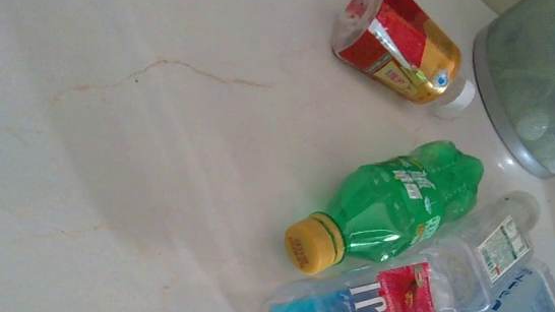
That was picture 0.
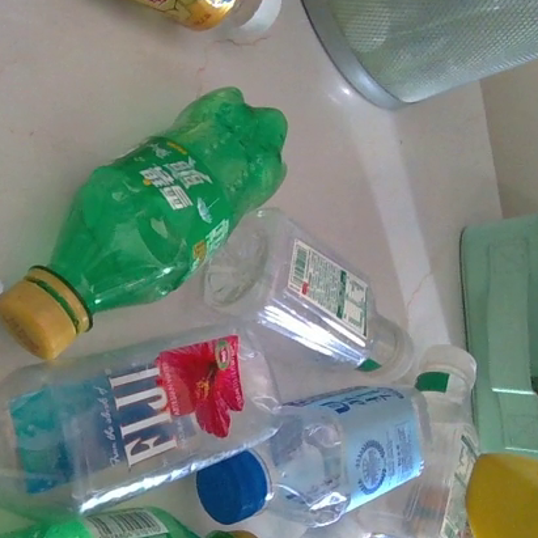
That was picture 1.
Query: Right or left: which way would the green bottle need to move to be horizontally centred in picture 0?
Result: Left
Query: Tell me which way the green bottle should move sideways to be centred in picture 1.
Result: Right
